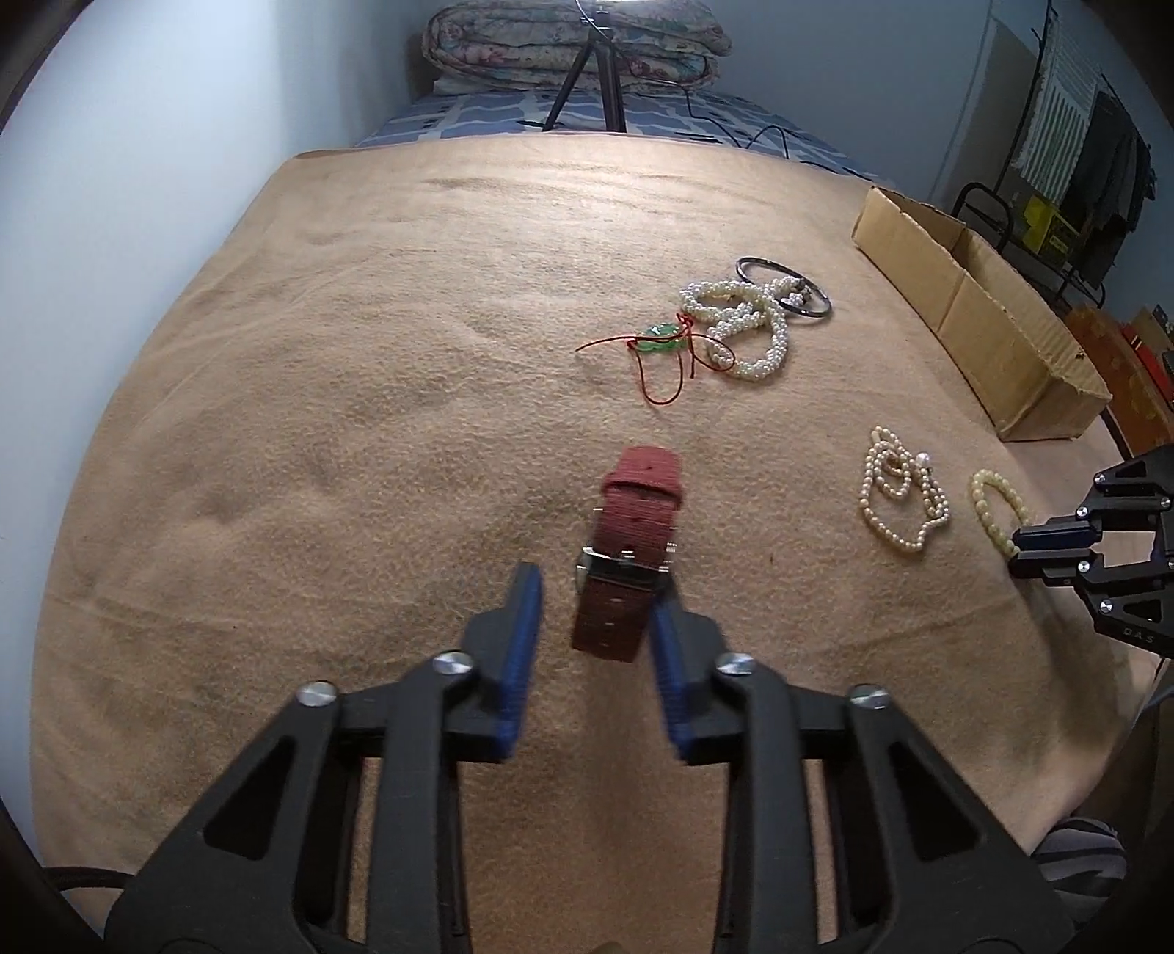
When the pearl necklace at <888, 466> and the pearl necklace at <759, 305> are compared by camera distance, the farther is the pearl necklace at <759, 305>.
